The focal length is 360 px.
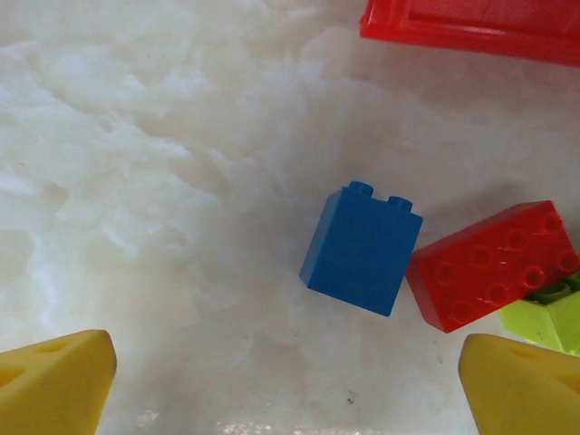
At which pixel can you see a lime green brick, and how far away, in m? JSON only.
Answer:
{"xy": [544, 321], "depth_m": 0.136}

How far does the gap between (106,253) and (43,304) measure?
0.111ft

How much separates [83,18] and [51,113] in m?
0.045

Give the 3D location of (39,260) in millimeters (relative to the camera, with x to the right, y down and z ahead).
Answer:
(-105, 17, 151)

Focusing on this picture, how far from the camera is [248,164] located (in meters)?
0.158

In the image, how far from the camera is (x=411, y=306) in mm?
159

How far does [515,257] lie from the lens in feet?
0.465

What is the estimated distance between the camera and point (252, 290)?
15.6 cm

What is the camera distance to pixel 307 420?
155 millimetres

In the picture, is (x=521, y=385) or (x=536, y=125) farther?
(x=536, y=125)

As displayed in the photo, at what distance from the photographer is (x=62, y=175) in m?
0.153

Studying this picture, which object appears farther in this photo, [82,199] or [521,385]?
[82,199]

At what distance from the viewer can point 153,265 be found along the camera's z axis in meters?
0.154

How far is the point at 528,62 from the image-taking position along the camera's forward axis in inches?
6.55

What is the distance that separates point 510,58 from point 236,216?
0.485 feet

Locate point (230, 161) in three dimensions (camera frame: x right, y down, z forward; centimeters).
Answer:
(-2.3, -2.6, 15.7)

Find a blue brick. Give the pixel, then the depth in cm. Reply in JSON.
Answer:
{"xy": [362, 249], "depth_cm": 12.8}

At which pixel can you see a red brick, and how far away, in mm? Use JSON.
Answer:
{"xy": [494, 263], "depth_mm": 141}

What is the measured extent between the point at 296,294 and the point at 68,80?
13.7 centimetres
